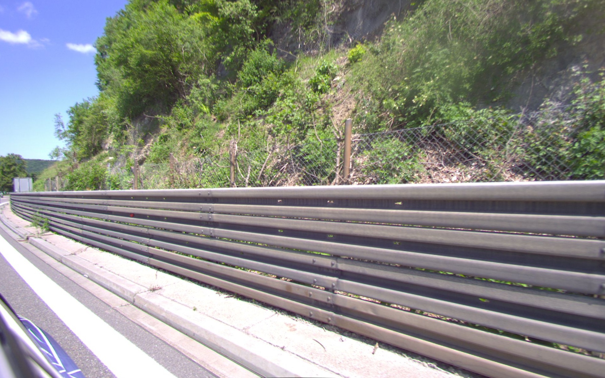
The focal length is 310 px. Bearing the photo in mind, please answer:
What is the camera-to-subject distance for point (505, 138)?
5.14m

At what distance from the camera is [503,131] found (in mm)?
5171

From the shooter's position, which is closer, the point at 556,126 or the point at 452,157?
the point at 556,126

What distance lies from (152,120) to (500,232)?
88.0ft

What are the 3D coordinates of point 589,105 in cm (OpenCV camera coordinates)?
(441, -122, 475)

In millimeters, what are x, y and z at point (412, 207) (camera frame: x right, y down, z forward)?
(860, 144, 2357)

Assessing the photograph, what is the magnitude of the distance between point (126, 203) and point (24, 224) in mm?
12553

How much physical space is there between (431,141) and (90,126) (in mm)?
49294

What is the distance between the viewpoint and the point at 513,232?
195cm

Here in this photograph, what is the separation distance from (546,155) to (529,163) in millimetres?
475

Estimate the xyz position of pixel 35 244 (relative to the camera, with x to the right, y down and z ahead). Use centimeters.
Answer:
(-738, 155, 883)

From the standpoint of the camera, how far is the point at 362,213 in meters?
2.63

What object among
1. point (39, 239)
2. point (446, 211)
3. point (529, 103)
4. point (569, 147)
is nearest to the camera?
point (446, 211)

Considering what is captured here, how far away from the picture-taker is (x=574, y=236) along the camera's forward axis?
6.72 ft

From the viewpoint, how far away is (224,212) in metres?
3.93

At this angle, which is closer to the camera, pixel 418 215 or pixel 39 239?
pixel 418 215

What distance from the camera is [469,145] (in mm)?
5338

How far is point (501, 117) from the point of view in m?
5.10

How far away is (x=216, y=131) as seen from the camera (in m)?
13.9

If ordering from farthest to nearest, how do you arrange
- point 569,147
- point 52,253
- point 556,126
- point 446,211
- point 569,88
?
point 52,253 → point 569,88 → point 556,126 → point 569,147 → point 446,211

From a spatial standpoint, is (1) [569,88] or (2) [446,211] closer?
(2) [446,211]

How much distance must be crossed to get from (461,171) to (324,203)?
11.2 ft

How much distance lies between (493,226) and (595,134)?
131 inches
